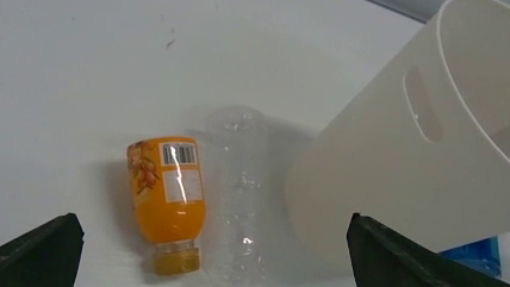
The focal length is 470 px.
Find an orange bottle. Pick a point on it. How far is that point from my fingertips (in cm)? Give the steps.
Where the fingertips would meet: pixel (213, 225), depth ≈ 14.9 cm
Orange bottle: pixel (165, 169), depth ≈ 38.6 cm
Ahead = object depth − fingertip depth = 38.6 − 14.9 = 23.7 cm
Right of the fingertips ≈ -5.1 cm
Down from the fingertips ≈ -1.7 cm
Straight-line distance = √(ahead² + right² + down²) = √(23.7² + (-5.1)² + (-1.7)²) = 24.3 cm
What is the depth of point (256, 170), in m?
0.506
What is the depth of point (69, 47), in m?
0.477
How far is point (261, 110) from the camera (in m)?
0.547
